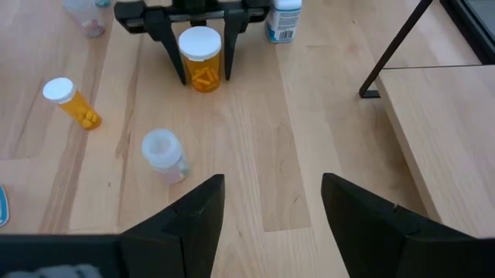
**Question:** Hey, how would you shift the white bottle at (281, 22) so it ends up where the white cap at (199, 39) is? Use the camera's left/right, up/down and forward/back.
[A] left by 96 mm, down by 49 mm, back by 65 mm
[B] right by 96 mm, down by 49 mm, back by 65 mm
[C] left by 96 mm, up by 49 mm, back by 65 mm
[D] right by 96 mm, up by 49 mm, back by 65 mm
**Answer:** A

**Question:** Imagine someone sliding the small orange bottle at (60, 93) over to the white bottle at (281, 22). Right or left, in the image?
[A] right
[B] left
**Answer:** A

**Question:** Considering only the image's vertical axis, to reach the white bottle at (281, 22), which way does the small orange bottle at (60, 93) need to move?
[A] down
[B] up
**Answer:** B

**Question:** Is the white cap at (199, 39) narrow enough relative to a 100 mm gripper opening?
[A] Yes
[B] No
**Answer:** A

